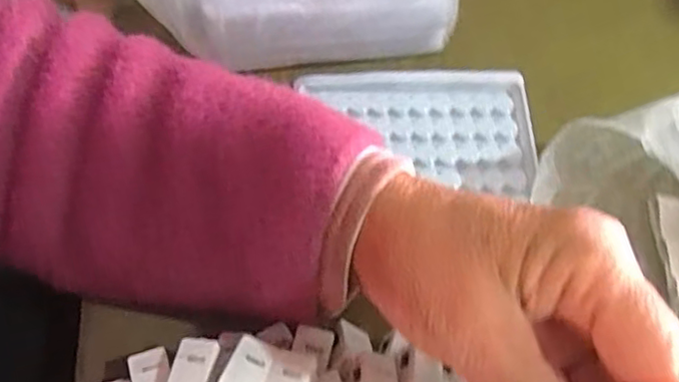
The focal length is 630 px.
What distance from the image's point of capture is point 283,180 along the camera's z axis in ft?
0.752

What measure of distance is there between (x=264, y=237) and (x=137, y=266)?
0.070 m

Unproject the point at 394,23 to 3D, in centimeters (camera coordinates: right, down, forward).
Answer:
(2.8, -8.8, 33.9)

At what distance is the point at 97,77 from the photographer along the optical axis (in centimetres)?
25.8

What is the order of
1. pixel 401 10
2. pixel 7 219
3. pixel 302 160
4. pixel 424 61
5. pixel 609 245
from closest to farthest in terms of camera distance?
pixel 609 245
pixel 302 160
pixel 7 219
pixel 401 10
pixel 424 61

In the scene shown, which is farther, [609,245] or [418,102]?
[418,102]

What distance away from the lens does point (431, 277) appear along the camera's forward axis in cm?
20.3

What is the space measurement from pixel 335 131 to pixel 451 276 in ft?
0.235

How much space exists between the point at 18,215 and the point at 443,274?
185 mm

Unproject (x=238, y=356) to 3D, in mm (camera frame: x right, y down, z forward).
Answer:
(-42, 68, 257)

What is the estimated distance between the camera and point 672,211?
0.344m

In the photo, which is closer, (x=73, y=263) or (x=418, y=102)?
(x=73, y=263)

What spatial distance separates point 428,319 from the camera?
0.202m

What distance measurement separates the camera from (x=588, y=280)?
0.629 feet

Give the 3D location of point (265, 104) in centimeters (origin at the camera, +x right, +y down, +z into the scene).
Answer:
(-3.0, -3.4, 25.1)

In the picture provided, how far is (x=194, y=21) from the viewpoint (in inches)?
12.94

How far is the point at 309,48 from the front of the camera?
1.158 feet

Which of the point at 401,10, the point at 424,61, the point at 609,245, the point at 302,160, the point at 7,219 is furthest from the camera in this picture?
the point at 424,61

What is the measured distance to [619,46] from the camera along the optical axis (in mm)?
412

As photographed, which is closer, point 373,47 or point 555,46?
point 373,47

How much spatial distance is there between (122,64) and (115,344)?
131mm

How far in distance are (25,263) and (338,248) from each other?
0.511ft
